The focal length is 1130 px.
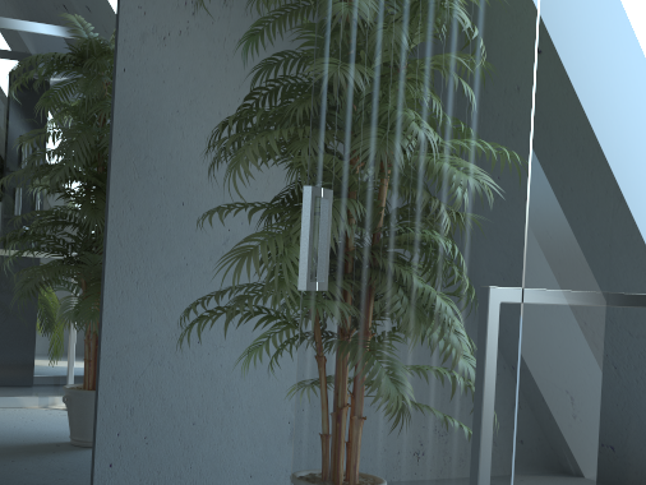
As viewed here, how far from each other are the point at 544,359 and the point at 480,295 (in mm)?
121

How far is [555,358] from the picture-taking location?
4.95ft

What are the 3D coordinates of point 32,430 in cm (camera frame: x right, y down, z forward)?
(-101, 66, 391)

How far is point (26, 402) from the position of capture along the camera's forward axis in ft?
12.8

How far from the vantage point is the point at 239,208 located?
315cm

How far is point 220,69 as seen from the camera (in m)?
4.25

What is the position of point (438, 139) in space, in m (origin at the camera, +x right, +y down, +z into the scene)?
(0.16, -0.14, 1.59)

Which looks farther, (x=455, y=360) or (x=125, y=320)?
(x=125, y=320)

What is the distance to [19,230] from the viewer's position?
3881 millimetres

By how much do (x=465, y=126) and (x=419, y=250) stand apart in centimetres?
18

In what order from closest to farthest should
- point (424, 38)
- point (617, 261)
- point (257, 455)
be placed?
point (617, 261) → point (424, 38) → point (257, 455)

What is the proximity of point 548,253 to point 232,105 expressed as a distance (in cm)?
288

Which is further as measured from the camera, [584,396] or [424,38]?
[424,38]

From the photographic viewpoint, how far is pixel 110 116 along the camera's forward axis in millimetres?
4045

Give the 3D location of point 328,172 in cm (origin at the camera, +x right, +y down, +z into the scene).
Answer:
(1, -10, 165)

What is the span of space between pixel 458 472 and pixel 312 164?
49 centimetres

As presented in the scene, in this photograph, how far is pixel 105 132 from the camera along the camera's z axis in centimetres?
404

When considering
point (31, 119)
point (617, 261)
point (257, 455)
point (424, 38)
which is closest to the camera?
point (617, 261)

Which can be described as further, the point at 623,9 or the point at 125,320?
the point at 125,320

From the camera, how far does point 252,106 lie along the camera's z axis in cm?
345

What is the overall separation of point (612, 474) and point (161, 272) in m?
2.84

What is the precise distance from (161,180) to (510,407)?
277 centimetres

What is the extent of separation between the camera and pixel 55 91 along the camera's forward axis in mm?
3938
